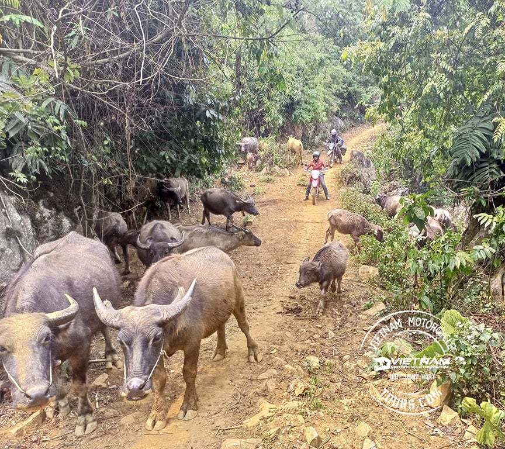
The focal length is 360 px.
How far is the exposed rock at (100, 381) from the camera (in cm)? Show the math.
Opposite edges: (91, 383), (108, 383)
Real span ≈ 24.6 cm
Apparent span = 108 - 91 = 17 px
Distance = focal length · real span / apparent span = 360 · 24.6 / 17 = 520.9 cm
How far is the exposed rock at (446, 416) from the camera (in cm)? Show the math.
Opposite edges: (440, 413), (458, 421)
Real span ≈ 19.7 cm
Apparent span = √((458 - 440)² + (421 - 413)²) = 20 px
Distance = focal length · real span / apparent span = 360 · 19.7 / 20 = 354.6 cm
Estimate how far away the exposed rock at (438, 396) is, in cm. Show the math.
Opposite edges: (435, 380), (435, 408)
Real span ≈ 29.4 cm
Apparent span = 408 - 380 = 28 px
Distance = focal length · real span / apparent span = 360 · 29.4 / 28 = 378.0 cm
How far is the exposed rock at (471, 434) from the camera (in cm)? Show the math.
Opposite edges: (470, 424), (466, 440)
Real span ≈ 15.4 cm
Apparent span = √((470 - 466)² + (440 - 424)²) = 16 px
Distance = focal length · real span / apparent span = 360 · 15.4 / 16 = 346.5 cm
